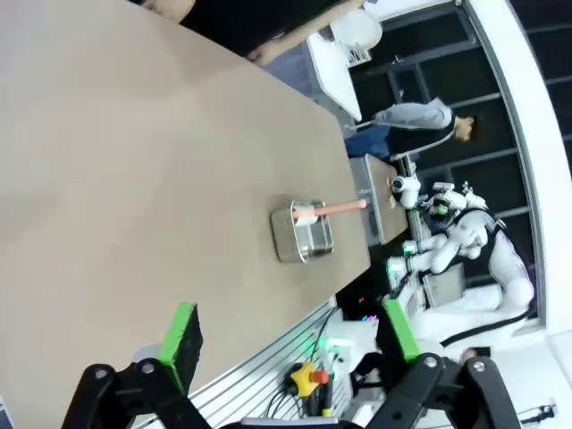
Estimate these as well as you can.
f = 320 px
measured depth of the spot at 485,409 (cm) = 7.1
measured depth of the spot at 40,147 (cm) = 27.1
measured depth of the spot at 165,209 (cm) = 41.9
